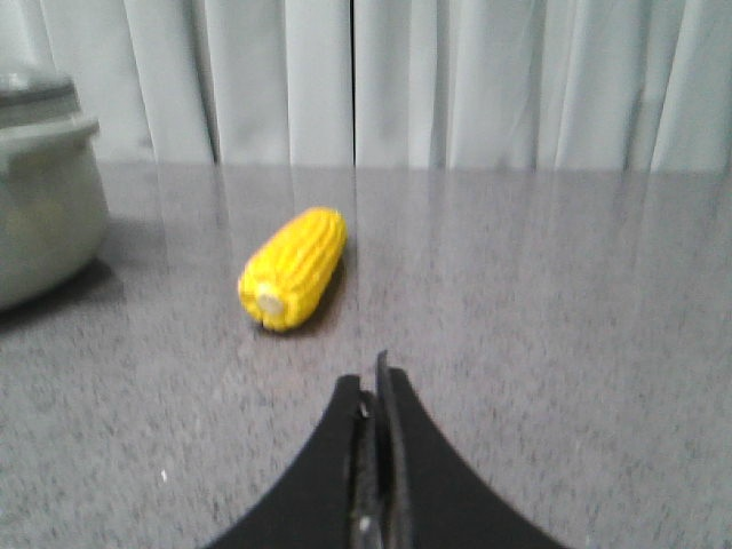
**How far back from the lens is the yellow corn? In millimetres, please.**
346

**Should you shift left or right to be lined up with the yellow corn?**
left

